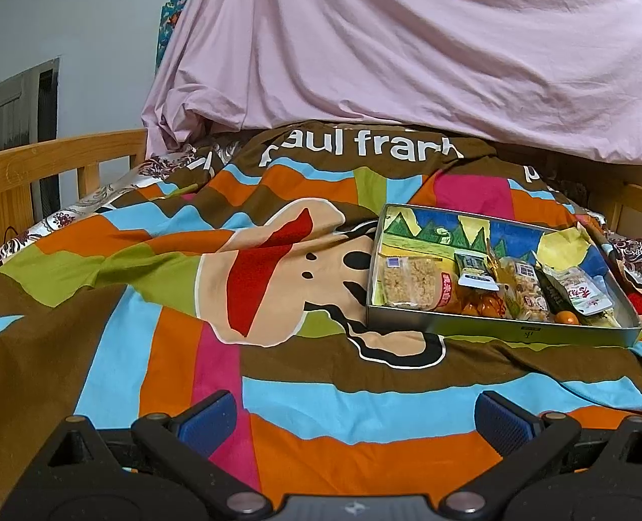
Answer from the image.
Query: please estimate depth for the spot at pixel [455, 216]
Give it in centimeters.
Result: 55.7
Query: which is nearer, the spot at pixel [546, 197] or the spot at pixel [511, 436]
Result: spot at pixel [511, 436]
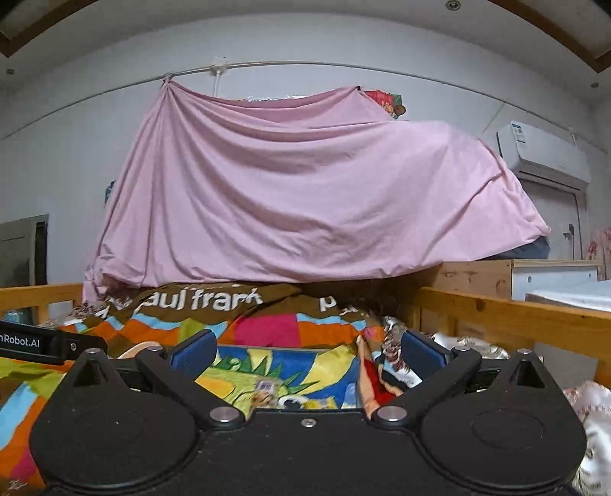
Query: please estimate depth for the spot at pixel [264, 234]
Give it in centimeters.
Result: 83.3
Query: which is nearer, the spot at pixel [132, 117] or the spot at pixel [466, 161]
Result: spot at pixel [466, 161]
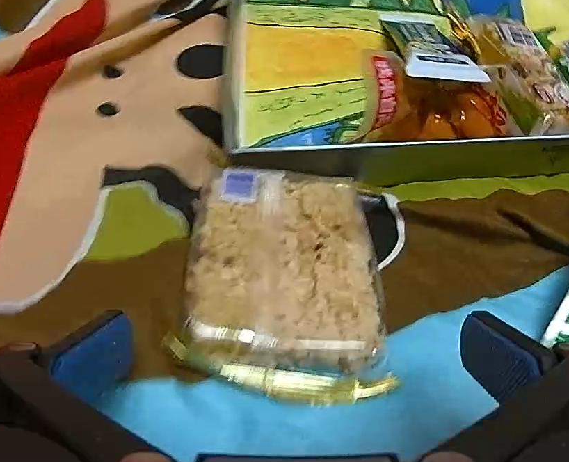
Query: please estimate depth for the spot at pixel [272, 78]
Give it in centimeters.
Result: 32.7
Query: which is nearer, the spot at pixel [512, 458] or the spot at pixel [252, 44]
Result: spot at pixel [512, 458]
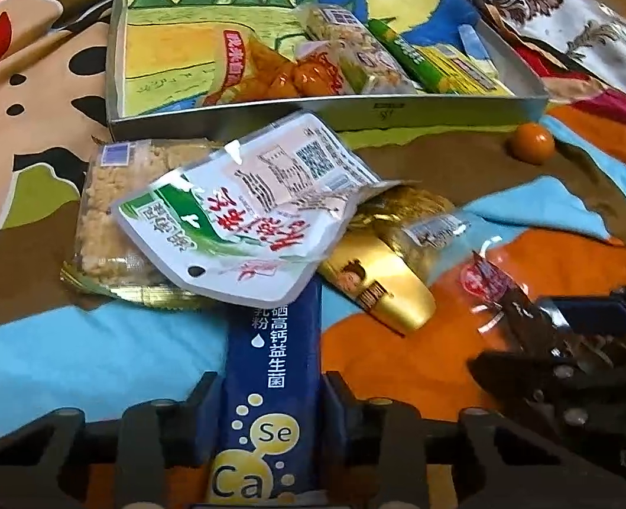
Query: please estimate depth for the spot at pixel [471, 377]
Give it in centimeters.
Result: 16.7
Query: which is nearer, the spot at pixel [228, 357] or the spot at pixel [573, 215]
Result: spot at pixel [228, 357]
